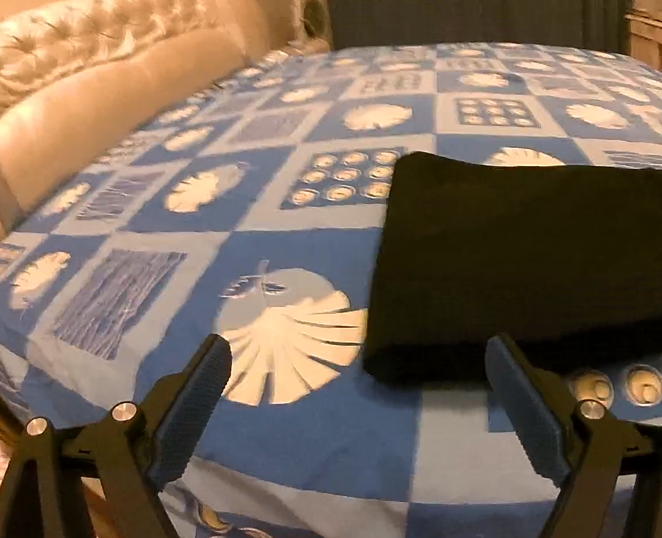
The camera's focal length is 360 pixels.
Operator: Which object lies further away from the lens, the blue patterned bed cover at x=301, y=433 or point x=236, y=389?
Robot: Point x=236, y=389.
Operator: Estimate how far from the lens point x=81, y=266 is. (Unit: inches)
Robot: 16.4 inches.
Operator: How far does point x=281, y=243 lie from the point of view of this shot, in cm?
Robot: 36.8 centimeters.
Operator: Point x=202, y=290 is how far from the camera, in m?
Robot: 0.332 meters.
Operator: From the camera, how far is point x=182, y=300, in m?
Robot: 0.327 meters.
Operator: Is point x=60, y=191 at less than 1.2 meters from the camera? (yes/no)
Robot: Yes.
